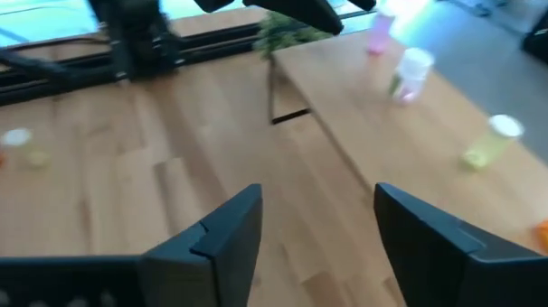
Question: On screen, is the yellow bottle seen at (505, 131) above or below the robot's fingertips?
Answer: In the picture, the yellow bottle seen at (505, 131) is above the robot's fingertips.

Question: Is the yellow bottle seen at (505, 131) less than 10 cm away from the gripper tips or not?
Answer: Nope

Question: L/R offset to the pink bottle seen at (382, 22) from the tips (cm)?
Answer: Approximately 10.5 cm right.

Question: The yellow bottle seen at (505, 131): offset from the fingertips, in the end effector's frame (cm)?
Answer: The gripper should go 17.5 cm right, 2.3 cm down and 15.1 cm forward.

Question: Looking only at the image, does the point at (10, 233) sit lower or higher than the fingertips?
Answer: The point at (10, 233) is lower in the image.

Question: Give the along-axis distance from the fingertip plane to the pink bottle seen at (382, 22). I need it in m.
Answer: Around 0.327 m to go.

